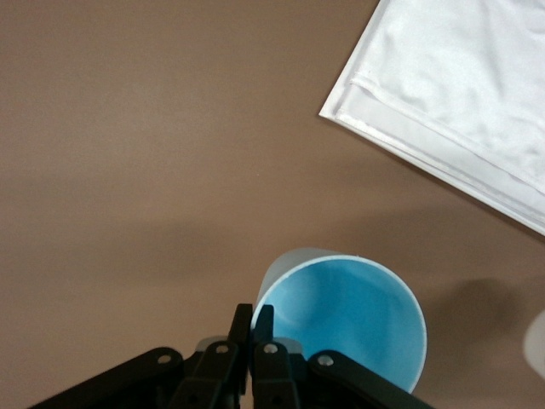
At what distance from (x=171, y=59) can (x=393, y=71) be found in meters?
0.230

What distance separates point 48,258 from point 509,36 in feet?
1.826

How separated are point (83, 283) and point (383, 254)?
352mm

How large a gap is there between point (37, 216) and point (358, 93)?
380mm

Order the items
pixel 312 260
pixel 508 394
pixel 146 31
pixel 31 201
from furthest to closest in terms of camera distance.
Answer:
pixel 508 394 → pixel 31 201 → pixel 146 31 → pixel 312 260

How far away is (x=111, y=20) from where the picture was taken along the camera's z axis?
335 mm

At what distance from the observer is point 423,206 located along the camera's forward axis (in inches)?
14.40

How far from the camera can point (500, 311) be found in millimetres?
387

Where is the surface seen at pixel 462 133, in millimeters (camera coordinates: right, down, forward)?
(199, -79, 347)

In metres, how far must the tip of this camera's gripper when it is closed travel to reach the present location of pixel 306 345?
0.058

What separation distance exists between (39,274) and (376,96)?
0.432 m

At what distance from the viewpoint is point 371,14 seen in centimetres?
33.1

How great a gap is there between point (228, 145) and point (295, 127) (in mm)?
74

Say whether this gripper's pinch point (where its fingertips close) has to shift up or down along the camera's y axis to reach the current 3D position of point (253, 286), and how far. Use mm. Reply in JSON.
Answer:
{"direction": "down", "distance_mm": 29}

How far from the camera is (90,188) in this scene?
1.204ft

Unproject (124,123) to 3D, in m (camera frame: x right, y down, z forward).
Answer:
(-0.162, -0.092, 0.353)

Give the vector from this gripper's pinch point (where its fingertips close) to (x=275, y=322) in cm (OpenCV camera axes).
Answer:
(1.1, 1.4, 5.6)

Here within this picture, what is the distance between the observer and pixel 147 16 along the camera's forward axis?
0.334 m

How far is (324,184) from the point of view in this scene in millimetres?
363

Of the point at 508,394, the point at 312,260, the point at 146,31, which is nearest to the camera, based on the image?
the point at 312,260

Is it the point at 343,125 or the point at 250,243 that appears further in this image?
the point at 250,243

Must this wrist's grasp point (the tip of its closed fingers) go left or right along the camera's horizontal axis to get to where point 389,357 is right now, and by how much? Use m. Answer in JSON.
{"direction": "right", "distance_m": 0.067}

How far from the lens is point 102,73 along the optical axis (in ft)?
1.130

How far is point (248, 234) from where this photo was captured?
37.4 cm

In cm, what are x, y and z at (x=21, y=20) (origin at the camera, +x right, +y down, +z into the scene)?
(-25.9, -19.1, 33.6)

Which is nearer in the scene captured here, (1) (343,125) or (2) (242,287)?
(1) (343,125)

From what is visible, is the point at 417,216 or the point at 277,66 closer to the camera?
the point at 277,66
